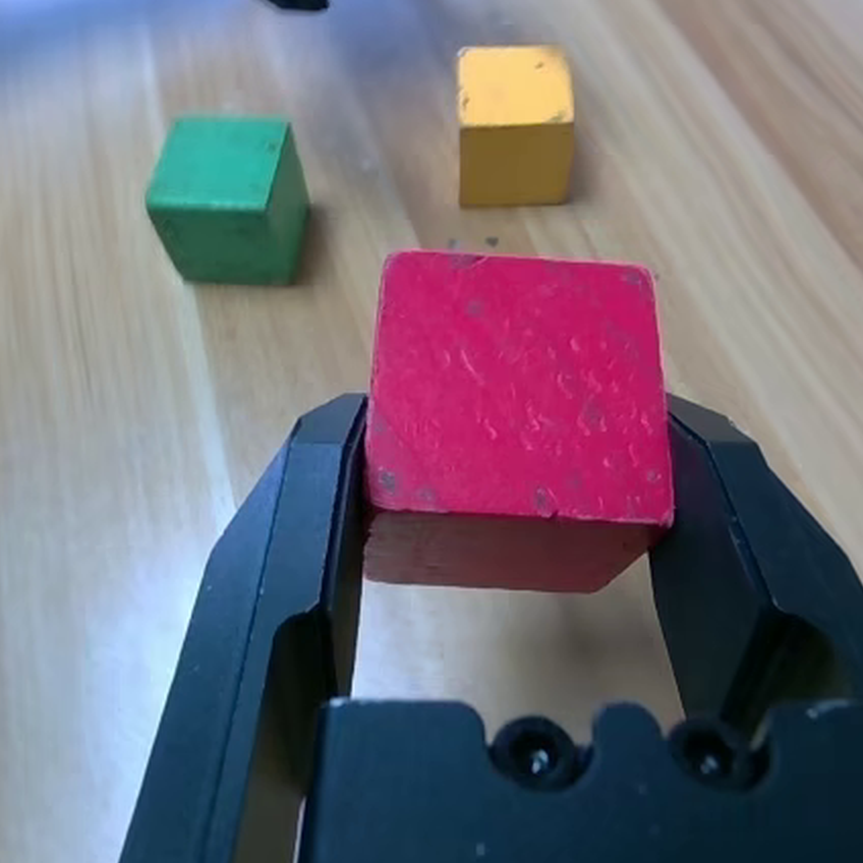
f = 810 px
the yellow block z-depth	26 centimetres
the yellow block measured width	4 centimetres
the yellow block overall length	5 centimetres
